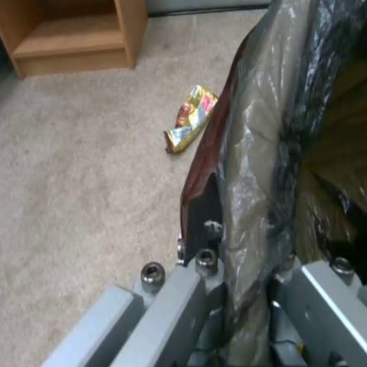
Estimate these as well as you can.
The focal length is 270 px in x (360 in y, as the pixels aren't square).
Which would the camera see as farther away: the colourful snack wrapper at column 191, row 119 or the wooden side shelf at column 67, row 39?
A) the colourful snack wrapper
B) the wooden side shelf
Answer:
B
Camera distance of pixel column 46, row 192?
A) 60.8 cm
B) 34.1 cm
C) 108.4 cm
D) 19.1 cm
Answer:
A
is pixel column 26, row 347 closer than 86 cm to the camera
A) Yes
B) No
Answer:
A
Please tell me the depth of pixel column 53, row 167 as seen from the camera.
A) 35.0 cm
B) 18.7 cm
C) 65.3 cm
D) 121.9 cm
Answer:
C
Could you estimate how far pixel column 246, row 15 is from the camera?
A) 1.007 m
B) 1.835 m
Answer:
A
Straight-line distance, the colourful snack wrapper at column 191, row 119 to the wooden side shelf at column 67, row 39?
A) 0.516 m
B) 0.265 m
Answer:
A
